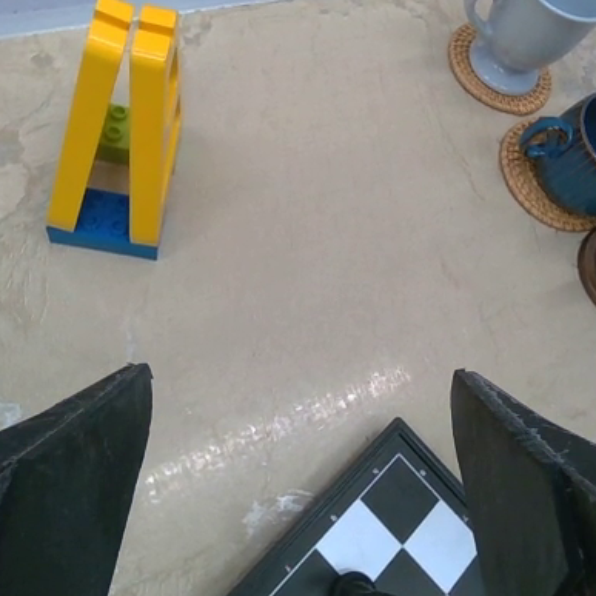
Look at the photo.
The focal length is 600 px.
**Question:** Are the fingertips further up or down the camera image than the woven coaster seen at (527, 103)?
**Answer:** down

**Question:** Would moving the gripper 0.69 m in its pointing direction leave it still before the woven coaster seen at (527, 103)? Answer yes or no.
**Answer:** no

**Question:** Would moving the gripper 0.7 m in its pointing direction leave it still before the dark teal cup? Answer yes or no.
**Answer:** no

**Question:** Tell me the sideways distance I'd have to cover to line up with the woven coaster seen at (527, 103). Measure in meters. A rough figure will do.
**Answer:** 0.18 to the right

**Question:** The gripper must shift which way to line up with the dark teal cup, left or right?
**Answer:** right

